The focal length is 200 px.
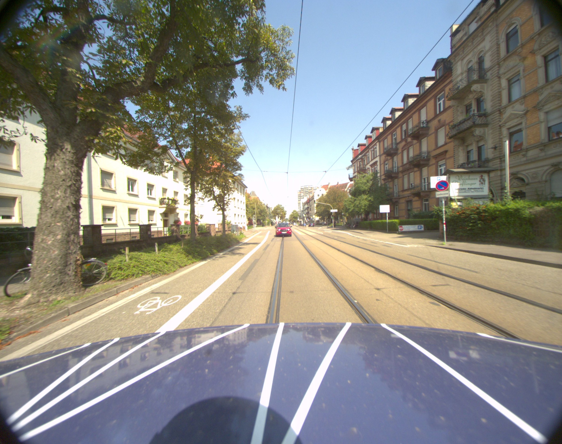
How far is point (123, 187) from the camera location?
1861cm

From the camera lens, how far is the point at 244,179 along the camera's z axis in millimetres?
17983

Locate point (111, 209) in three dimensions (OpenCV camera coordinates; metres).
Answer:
(-15.08, -1.29, 17.44)

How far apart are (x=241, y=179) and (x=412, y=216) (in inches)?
774

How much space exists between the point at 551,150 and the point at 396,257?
13640 mm

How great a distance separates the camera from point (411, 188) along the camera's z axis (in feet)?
85.6

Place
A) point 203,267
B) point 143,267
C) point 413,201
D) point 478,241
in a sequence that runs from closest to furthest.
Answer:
point 143,267
point 203,267
point 478,241
point 413,201

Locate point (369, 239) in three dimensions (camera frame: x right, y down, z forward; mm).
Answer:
(7674, 1371, 17295)

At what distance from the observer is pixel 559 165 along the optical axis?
1205cm

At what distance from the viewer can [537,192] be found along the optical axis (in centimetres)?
1311

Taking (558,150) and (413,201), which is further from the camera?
(413,201)

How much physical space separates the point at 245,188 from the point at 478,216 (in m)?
41.5

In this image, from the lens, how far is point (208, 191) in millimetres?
15653

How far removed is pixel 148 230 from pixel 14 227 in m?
6.42

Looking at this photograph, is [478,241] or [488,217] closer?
[488,217]

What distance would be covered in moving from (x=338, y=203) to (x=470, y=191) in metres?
52.4

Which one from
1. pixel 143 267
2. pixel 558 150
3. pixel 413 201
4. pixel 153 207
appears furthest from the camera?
pixel 413 201

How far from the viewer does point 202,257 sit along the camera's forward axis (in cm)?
957

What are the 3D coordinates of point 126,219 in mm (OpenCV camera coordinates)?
(-14871, -407, 18881)

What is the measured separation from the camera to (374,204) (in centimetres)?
2803

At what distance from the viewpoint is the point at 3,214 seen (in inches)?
424

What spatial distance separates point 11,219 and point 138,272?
1237cm

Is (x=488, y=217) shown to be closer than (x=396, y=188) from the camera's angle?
Yes
